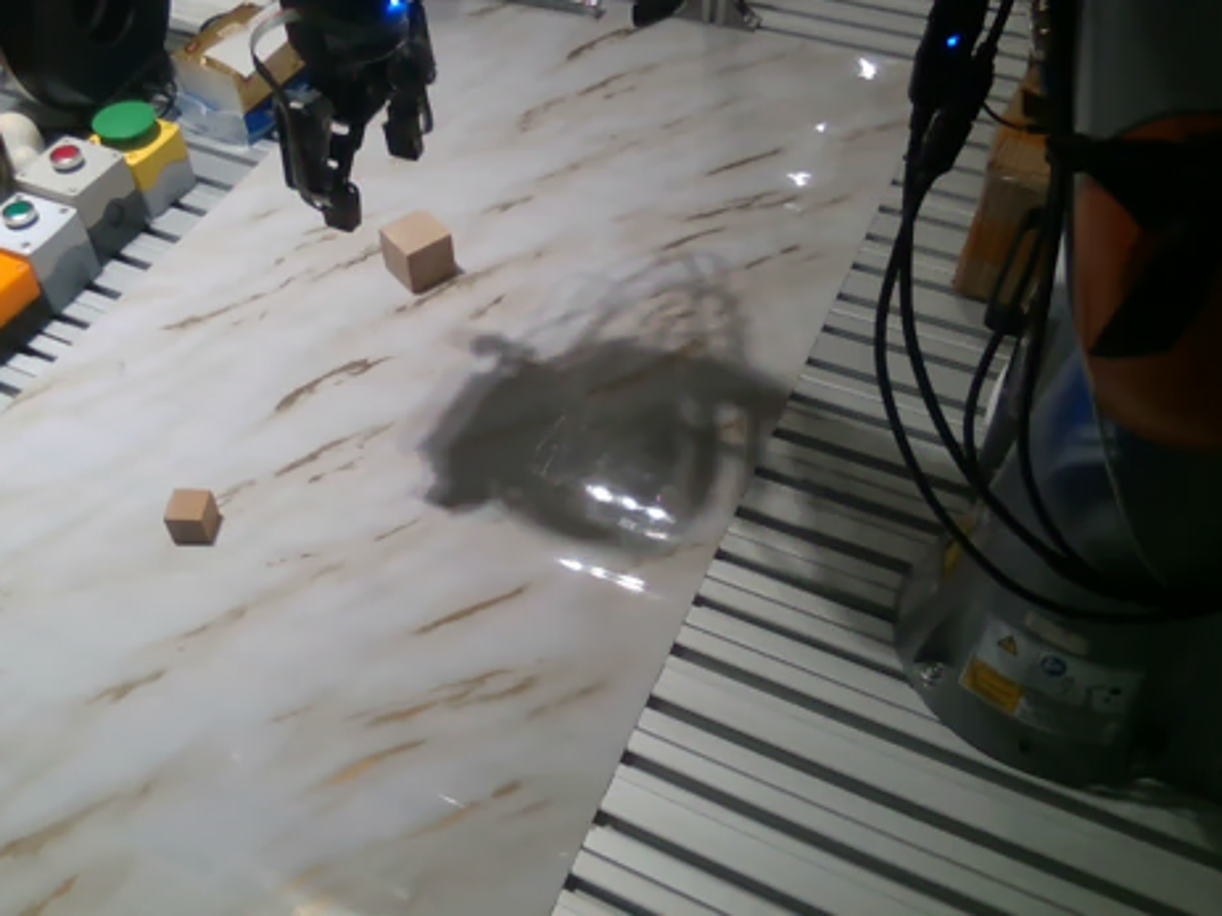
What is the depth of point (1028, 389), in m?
0.710
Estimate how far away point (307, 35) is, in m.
0.727
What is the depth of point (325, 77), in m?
0.744
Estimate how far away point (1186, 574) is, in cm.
65.4
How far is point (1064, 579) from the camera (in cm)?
67.5
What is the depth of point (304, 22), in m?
0.721
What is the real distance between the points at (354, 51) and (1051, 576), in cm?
50.6
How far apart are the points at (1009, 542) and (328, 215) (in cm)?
47.3
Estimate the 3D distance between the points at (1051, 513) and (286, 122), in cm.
50.2
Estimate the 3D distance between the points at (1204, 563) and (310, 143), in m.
0.563
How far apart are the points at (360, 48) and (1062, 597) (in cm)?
51.8
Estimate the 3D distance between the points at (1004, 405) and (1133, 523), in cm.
10.7
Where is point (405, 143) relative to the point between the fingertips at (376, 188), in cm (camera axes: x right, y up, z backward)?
1.8, 3.6, -1.8
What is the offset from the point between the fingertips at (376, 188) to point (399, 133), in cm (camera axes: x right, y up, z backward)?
1.5, 4.2, -1.3
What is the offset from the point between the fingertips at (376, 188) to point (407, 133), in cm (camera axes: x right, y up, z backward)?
2.1, 4.1, -0.9
